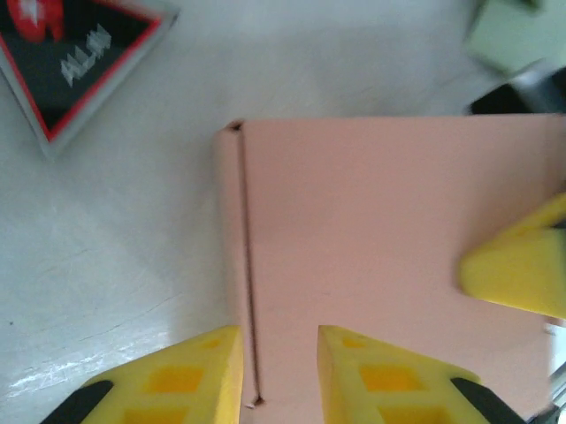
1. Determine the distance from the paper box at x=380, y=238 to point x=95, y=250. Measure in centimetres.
Approximately 10.9 cm.
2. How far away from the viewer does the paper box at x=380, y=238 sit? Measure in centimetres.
Depth: 13.1 cm.
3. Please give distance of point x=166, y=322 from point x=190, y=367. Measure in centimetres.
9.1 cm or so.
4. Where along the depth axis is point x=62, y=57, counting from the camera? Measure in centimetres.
11.0 cm or so.
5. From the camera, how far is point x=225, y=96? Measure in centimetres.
Somewhere near 14.9 cm.
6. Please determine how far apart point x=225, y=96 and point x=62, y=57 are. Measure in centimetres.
Roughly 6.1 cm.
